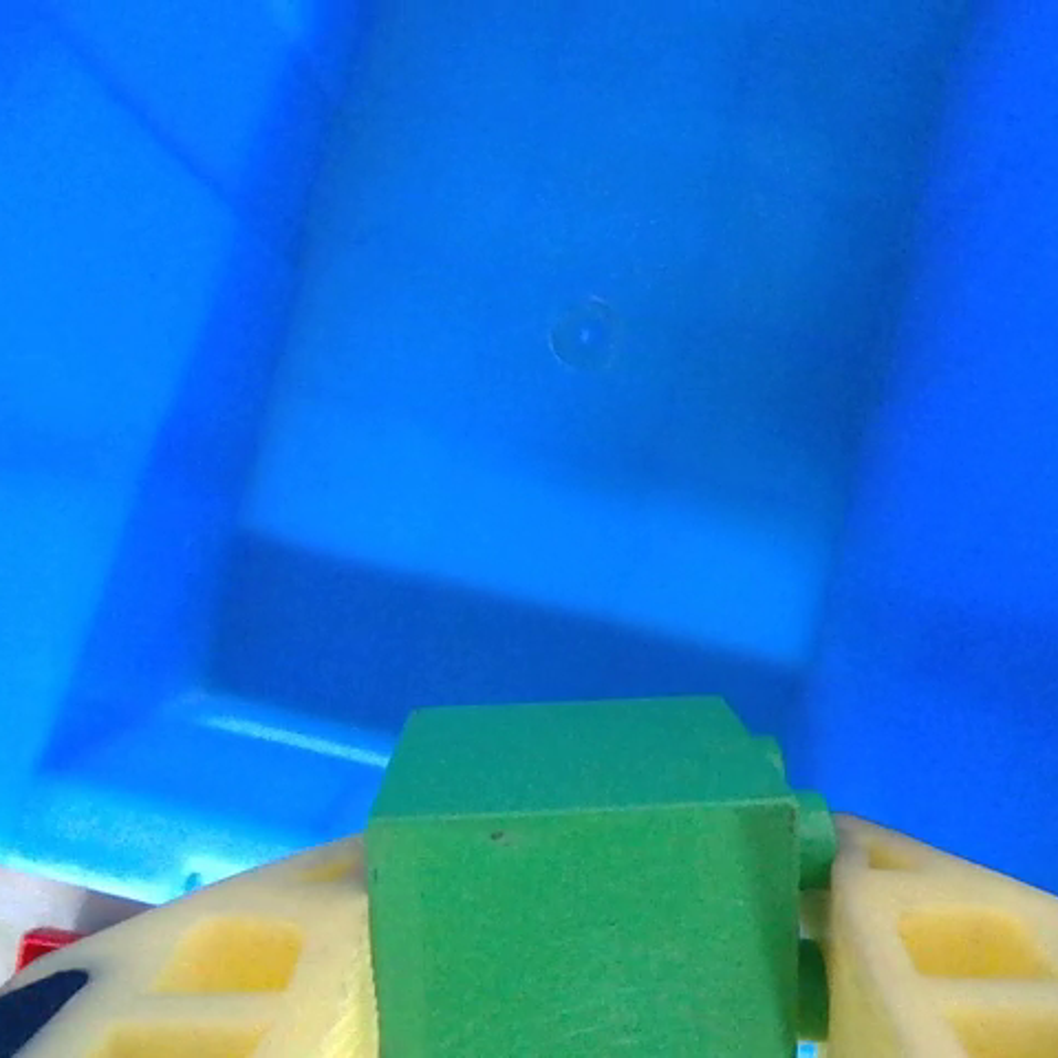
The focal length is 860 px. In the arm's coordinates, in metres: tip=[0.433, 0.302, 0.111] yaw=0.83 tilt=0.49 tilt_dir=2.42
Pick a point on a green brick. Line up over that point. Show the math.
Green brick: pixel (580, 847)
Where the gripper would land: (602, 866)
Gap right in the image ≈ -0.001 m
Gap up in the image ≈ 0.009 m
Image right, in the arm's axes = (cos(yaw), sin(yaw)) = (cos(0.83), sin(0.83)) = (0.675, 0.738)
Image up, in the arm's axes = (-sin(yaw), cos(yaw)) = (-0.738, 0.675)
Move = gap right × image right + gap up × image up = -0.001 × (0.675, 0.738) + 0.009 × (-0.738, 0.675) = (-0.007, 0.005) m
New position = tip + move = (0.433, 0.302) + (-0.007, 0.005) = (0.426, 0.307) m
Length of the move = √((-0.007)² + 0.005²) = 0.009 m
Lined up to begin with (within 0.02 m)? 0.009 < 0.02, so yes
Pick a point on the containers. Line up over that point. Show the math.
Containers: pixel (1021, 441)
Where the gripper would land: (602, 866)
Gap right in the image ≈ 0.060 m
Gap up in the image ≈ 0.050 m
Image right, in the arm's axes = (cos(yaw), sin(yaw)) = (cos(0.83), sin(0.83)) = (0.675, 0.738)
Image up, in the arm's axes = (-sin(yaw), cos(yaw)) = (-0.738, 0.675)
Move = gap right × image right + gap up × image up = 0.060 × (0.675, 0.738) + 0.050 × (-0.738, 0.675) = (0.004, 0.078) m
New position = tip + move = (0.433, 0.302) + (0.004, 0.078) = (0.437, 0.380) m
Length of the move = √(0.004² + 0.078²) = 0.078 m
Lined up to begin with (within 0.02 m)? 0.078 ≥ 0.02, so no
